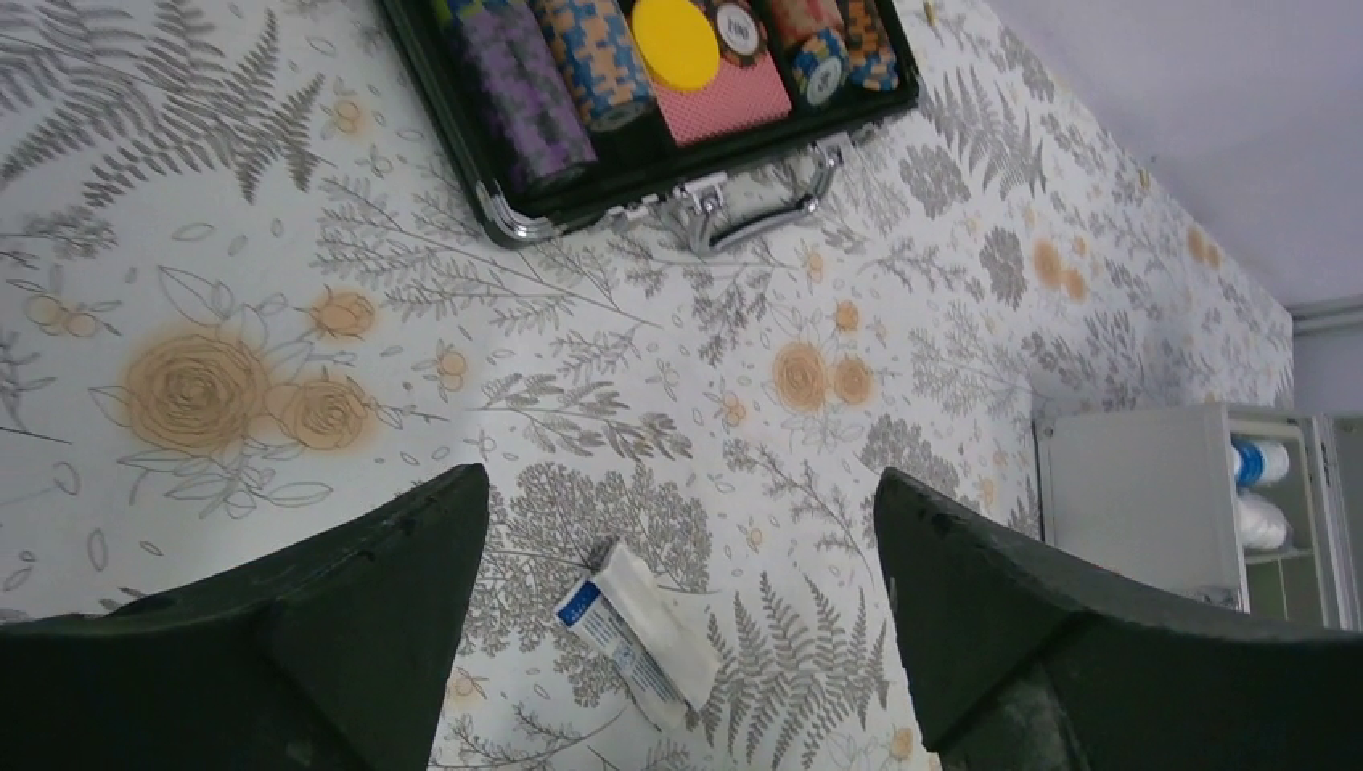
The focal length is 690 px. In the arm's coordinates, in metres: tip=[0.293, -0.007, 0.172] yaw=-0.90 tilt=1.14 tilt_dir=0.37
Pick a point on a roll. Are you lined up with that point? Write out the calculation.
Roll: pixel (489, 60)
Spot straight below the gripper: (466, 497)
Gap right in the picture ~ -0.014 m (measured parallel to the ground, though from here the point appears right of the landing spot)
Gap up in the picture ~ 0.166 m
Picture right, in the arm's axes = (cos(yaw), sin(yaw)) = (cos(-0.90), sin(-0.90)) = (0.622, -0.783)
Picture up, in the arm's axes = (-sin(yaw), cos(yaw)) = (0.783, 0.622)
Move = gap right * picture right + gap up * picture up = -0.014 * (0.622, -0.783) + 0.166 * (0.783, 0.622) = (0.121, 0.114) m
Target = tip + move = (0.293, -0.007) + (0.121, 0.114) = (0.414, 0.107) m
Length of the move = sqrt(0.121**2 + 0.114**2) = 0.166 m
Lined up (within 0.02 m)? 0.166 >= 0.02, so no
